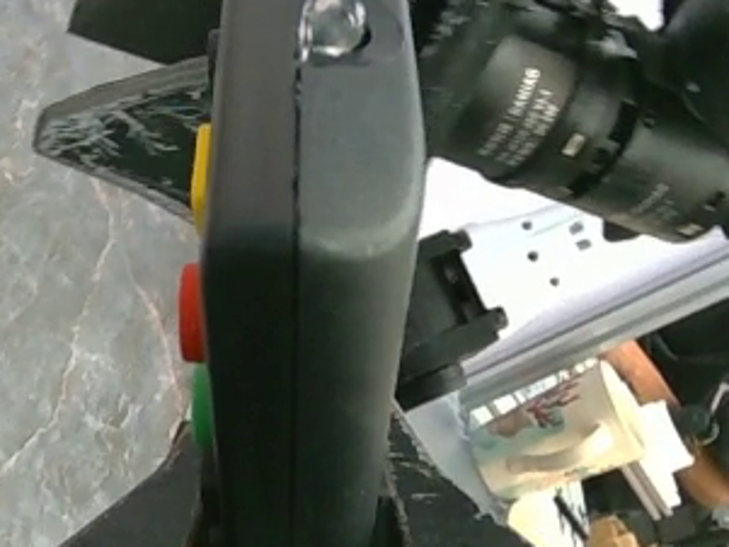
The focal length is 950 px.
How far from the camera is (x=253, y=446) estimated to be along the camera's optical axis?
0.07 meters

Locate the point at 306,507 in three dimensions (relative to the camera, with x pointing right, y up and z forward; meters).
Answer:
(-0.004, -0.018, 0.071)

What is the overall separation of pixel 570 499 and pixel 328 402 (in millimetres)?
1087

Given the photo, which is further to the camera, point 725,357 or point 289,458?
point 725,357

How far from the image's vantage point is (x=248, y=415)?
0.07 meters

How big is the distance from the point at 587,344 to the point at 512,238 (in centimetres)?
39.1

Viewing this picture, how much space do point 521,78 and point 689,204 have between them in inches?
2.93

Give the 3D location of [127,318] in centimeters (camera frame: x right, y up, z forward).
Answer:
(-12.6, -2.4, 49.9)

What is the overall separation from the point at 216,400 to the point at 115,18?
267 millimetres

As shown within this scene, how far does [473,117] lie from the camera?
0.27 m

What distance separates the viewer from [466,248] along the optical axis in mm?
517

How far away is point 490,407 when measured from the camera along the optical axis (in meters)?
0.93

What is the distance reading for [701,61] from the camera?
0.26 m

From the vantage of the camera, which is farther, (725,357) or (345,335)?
(725,357)

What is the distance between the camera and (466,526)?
0.288 feet

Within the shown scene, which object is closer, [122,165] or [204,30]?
[122,165]

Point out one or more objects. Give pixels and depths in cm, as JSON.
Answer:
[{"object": "remote control", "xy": [299, 308], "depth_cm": 5.8}]

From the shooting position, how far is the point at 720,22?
0.26 metres
